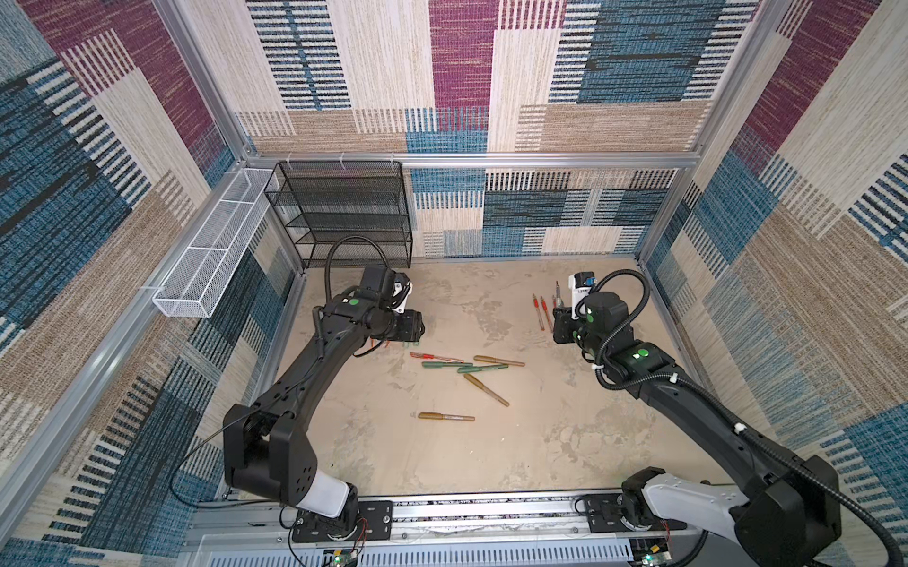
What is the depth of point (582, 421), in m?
0.878
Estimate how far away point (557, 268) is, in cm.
120.7
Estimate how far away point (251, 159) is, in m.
0.933
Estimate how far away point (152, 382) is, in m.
0.669
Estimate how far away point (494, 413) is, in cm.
91.1
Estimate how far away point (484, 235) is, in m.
1.204
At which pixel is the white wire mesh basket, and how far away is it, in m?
(189, 288), 0.710 m
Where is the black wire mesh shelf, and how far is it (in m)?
(336, 213), 1.117 m
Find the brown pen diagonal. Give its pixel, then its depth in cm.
(482, 386), 92.8 cm
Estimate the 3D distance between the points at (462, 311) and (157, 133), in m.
0.798
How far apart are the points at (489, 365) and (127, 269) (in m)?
0.783
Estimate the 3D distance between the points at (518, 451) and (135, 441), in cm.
74.7
